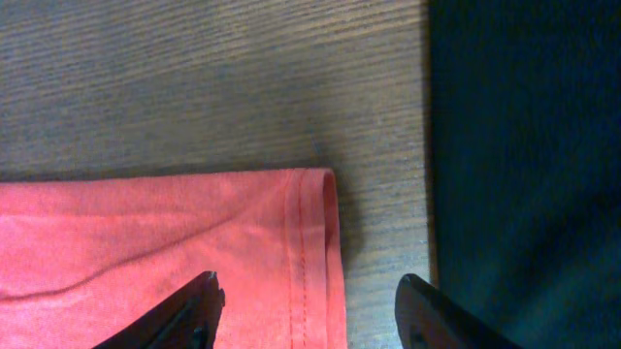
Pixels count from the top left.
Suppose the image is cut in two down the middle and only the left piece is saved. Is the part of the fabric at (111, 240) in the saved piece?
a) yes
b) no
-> a) yes
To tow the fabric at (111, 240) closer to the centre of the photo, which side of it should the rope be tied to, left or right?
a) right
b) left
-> a) right
